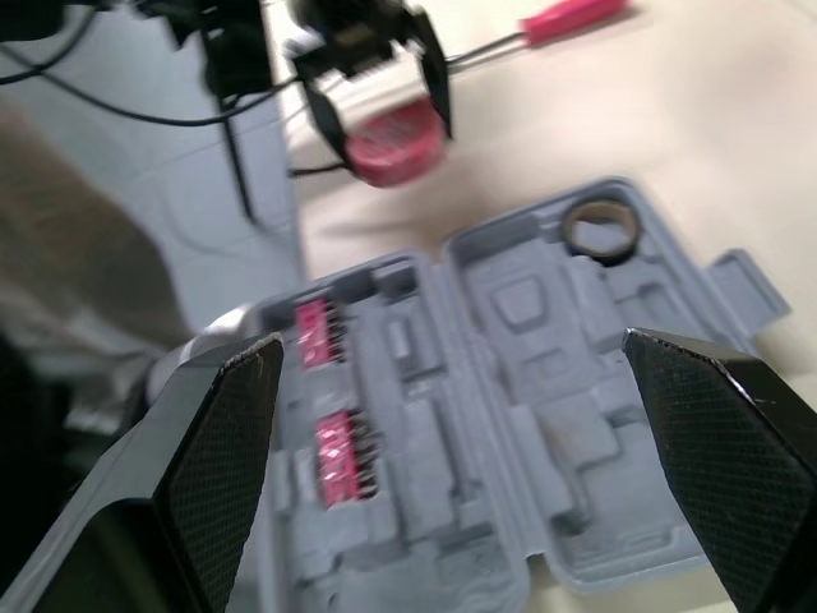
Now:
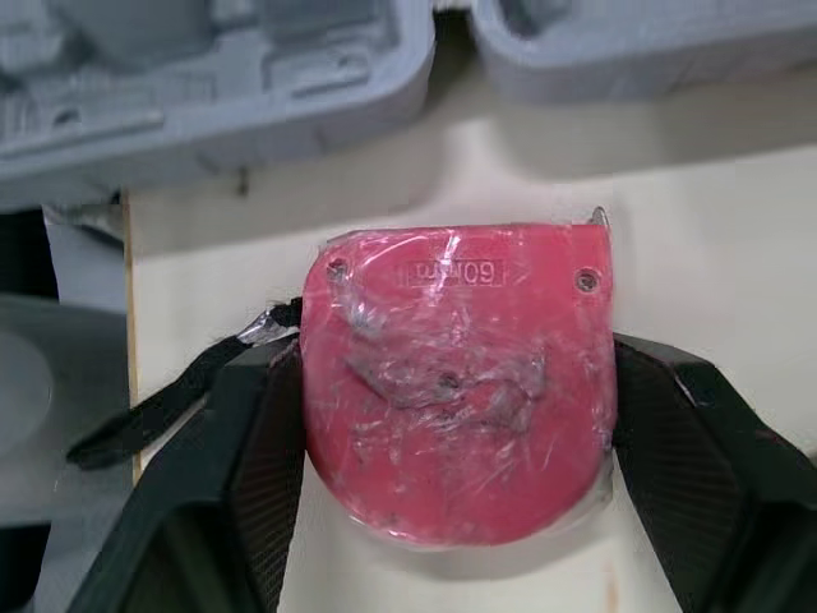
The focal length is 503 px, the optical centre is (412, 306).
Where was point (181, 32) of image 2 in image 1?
[393, 548]
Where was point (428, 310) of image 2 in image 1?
out of view
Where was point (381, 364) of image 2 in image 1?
out of view
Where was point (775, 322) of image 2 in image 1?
out of view
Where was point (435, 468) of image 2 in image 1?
out of view
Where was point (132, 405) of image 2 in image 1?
out of view
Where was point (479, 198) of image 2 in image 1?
out of view
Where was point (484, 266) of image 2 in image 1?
out of view
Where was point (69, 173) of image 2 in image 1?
out of view
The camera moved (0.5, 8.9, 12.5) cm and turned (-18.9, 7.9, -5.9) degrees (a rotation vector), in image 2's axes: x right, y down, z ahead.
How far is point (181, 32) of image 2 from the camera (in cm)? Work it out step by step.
In image 1: (393, 548)
Lens distortion: small
With the camera's turn undone = (393, 548) rotated by (18.9, -7.9, 5.9) degrees = (312, 362)
Parallax in y = 362 - 32 = 330 px
Pixels from centre = 362 - 306 = 56 px
Depth = (focal length × move down - pixels from centre × move ahead) / parallax = (503 × 8.9 - 56 × 12.5) / 330 = (4476.7 - 700) / 330 = 3776.7 / 330 = 11.4 cm
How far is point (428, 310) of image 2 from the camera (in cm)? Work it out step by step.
In image 1: out of view, so can't triangulate
Estimated depth ≈ 8.7 cm
